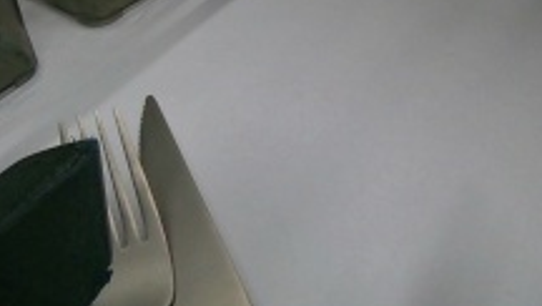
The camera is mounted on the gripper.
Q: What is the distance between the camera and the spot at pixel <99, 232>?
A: 84 millimeters
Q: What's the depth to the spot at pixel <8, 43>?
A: 200 millimeters
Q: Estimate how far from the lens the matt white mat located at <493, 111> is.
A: 206 millimeters
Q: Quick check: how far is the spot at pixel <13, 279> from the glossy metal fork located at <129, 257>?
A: 99 millimeters
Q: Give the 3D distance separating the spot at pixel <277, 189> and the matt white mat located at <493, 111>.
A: 92 millimeters
